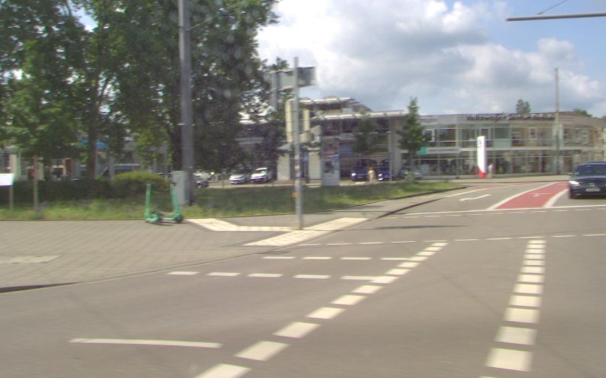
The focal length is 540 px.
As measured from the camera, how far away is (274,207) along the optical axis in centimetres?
2184

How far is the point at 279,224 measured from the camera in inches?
634

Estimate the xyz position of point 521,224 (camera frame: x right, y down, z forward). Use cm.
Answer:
(605, 94, 1529)

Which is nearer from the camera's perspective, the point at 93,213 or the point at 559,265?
the point at 559,265

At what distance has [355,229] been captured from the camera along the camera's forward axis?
622 inches

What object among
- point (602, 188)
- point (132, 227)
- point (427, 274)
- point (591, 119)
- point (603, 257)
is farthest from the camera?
point (591, 119)

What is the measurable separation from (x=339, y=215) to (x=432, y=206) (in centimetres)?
614

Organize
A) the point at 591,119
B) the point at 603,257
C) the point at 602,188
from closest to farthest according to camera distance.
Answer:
the point at 603,257 → the point at 602,188 → the point at 591,119

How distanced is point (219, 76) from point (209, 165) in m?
6.45

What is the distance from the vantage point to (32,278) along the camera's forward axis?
27.1 ft

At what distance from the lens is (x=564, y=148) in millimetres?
68711

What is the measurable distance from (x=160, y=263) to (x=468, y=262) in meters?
5.46

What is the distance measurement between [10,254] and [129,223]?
5.42 meters

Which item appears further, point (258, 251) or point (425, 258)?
point (258, 251)

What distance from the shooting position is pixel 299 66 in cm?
1446

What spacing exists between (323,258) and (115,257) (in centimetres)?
410

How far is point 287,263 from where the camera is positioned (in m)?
9.65

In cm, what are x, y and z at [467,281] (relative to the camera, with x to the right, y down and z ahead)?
(229, 124, 764)

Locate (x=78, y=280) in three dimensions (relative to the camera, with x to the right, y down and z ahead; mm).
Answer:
(-3506, 1367, 8185)

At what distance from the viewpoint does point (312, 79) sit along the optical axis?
14.4 metres

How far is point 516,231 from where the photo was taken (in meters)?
13.9

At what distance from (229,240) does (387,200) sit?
45.6 ft

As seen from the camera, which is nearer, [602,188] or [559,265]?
[559,265]
